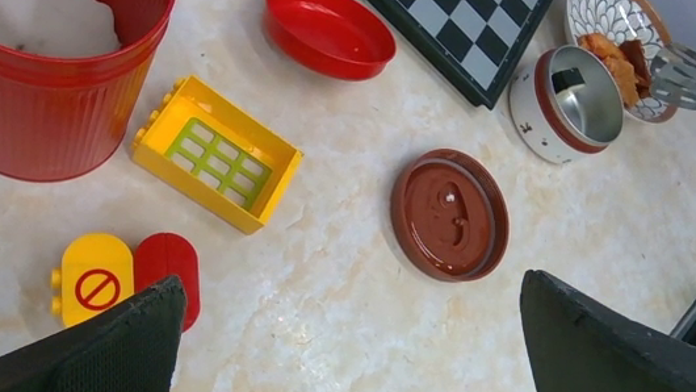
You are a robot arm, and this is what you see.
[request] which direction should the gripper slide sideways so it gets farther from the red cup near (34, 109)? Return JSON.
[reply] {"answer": "right"}
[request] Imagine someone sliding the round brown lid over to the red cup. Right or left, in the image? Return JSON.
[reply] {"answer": "left"}
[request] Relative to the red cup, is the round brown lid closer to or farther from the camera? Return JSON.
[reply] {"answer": "farther"}
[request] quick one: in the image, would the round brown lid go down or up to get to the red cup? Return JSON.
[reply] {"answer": "up"}
